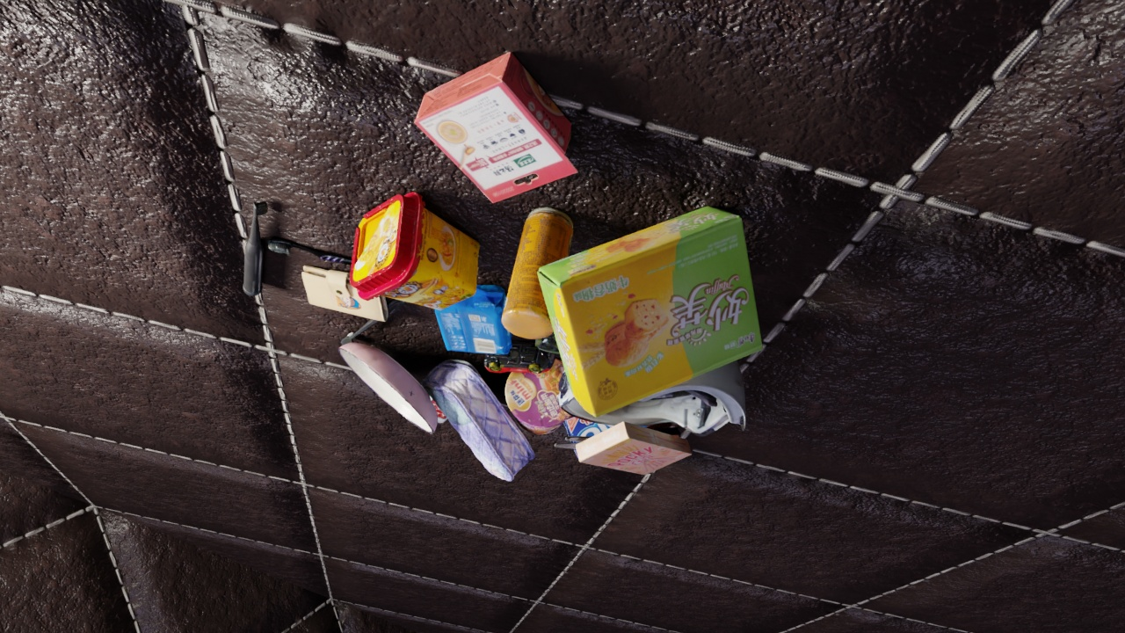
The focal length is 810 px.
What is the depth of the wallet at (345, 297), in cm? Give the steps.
Endpoints: (302, 281), (386, 302)
Real span ≈ 12.2 cm
Apparent span = √((386 - 302)² + (302 - 281)²) = 87 px
Distance from the camera = focal length · real span / apparent span = 810 · 12.2 / 87 = 113.6 cm
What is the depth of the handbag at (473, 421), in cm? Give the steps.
Endpoints: (439, 364), (519, 471)
Real span ≈ 20.7 cm
Apparent span = √((519 - 439)² + (471 - 364)²) = 134 px
Distance from the camera = focal length · real span / apparent span = 810 · 20.7 / 134 = 125.1 cm
